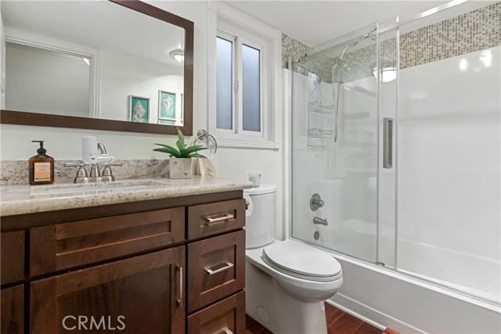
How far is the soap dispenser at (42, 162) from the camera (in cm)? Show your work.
Edge pixels: (41, 140), (41, 184)
Actual span ~ 18.1 cm
Apparent span = 184 - 140 = 44 px
Focal length ~ 250 px
Depth = focal length * actual span / apparent span = 250 * 18.1 / 44 = 102.8 cm
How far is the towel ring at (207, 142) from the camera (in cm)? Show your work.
Edge pixels: (196, 136), (217, 147)
Actual span ~ 16.1 cm
Apparent span = sqrt((217 - 196)**2 + (147 - 136)**2) = 24 px
Depth = focal length * actual span / apparent span = 250 * 16.1 / 24 = 167.7 cm
